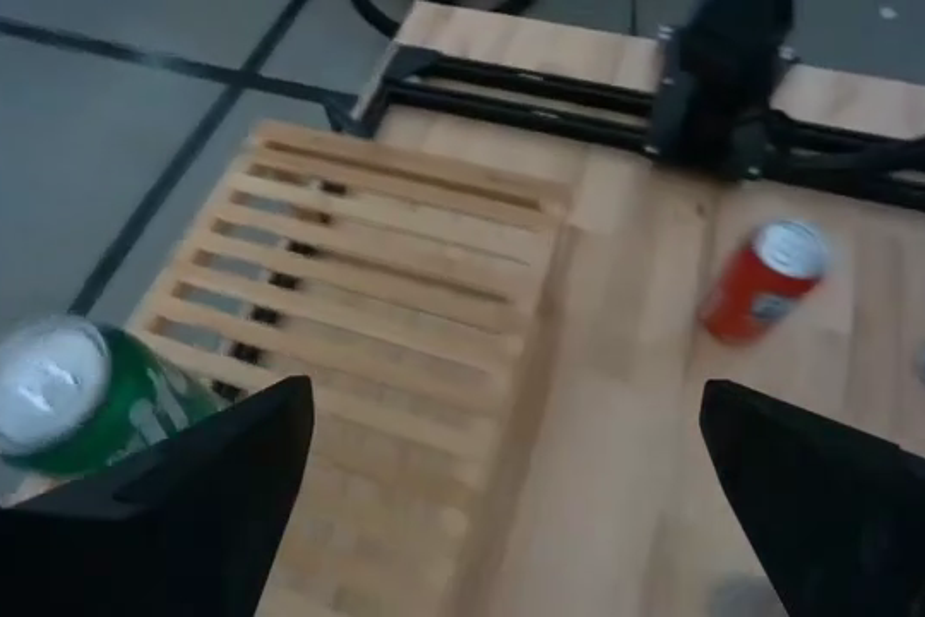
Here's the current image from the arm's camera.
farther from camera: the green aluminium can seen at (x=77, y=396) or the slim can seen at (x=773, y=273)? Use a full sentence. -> Seen from the camera, of the green aluminium can seen at (x=77, y=396) and the slim can seen at (x=773, y=273) the further one is the slim can.
